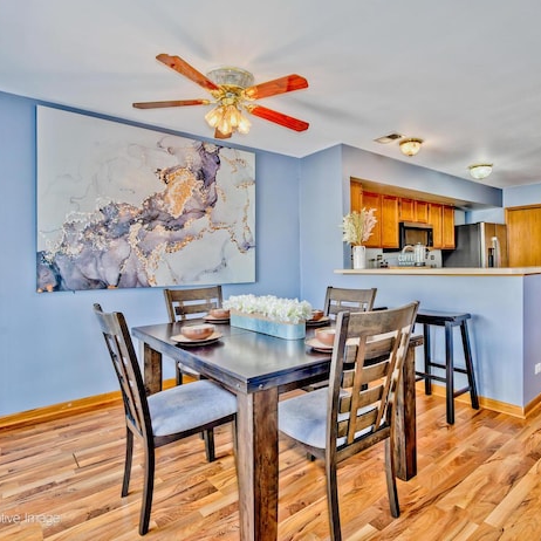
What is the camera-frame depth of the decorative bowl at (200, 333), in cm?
180.5
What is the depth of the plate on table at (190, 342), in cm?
180.4
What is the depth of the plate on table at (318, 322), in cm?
219.9
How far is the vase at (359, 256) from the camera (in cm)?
387.9
